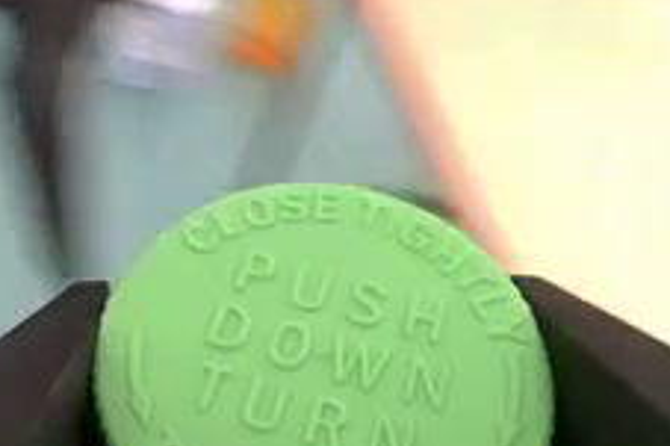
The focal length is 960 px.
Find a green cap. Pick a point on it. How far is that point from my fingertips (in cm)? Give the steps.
Where the fingertips would meet: pixel (301, 315), depth ≈ 10.9 cm
Green cap: pixel (326, 373), depth ≈ 8.4 cm
Forward = object depth − fingertip depth = 8.4 − 10.9 = -2.5 cm
Right of the fingertips ≈ 0.0 cm
Down from the fingertips ≈ 0.1 cm
Distance = √(forward² + right² + down²) = √((-2.5)² + 0.0² + 0.1²) = 2.5 cm
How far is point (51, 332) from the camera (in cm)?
9.0
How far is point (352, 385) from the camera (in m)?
0.084
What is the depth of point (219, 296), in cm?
8.9
